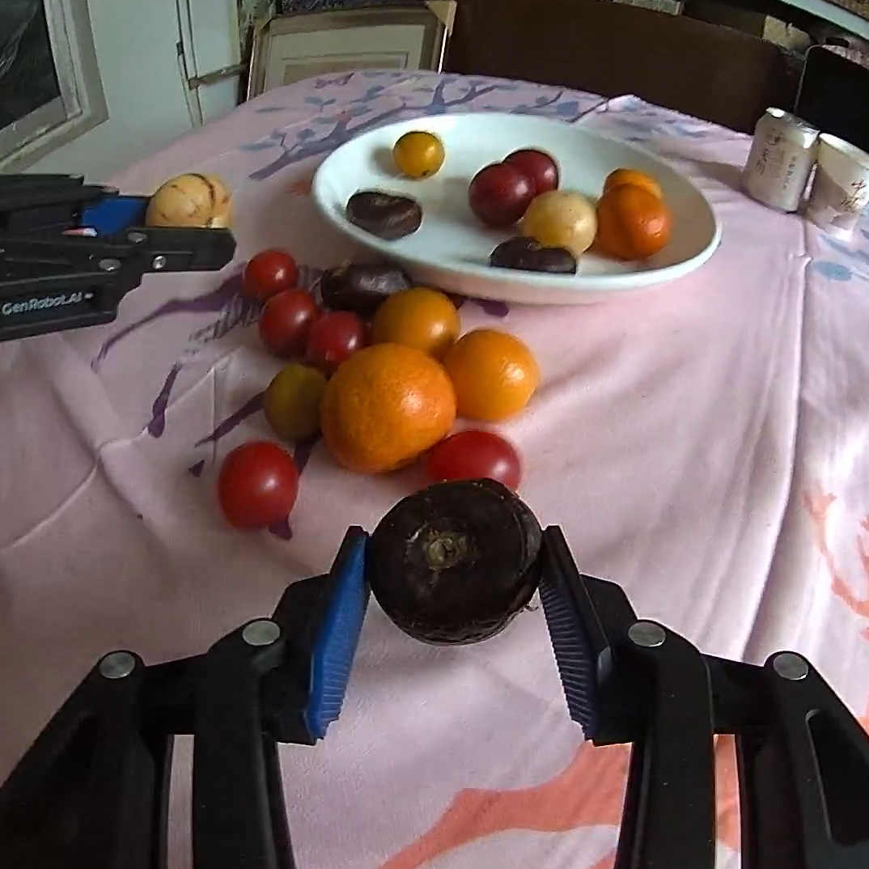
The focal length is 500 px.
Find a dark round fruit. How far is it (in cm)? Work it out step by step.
Position in the image: (455, 554)
Opposite edges: (394, 621), (517, 498)
Size in pixels = sqrt((517 - 394)^2 + (621 - 498)^2) = 174 px
Physical size ≈ 4.0 cm
Distance from the camera = focal length * physical size / size in pixels = 500 * 4.0 / 174 = 11.5 cm
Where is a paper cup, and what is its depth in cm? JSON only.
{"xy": [846, 178], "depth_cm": 30.3}
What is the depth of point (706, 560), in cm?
15.7
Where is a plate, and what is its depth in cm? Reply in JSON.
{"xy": [486, 137], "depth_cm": 36.6}
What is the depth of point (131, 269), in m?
0.135
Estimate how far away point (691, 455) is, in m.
0.190
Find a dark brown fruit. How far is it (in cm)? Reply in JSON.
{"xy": [383, 214], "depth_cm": 25.2}
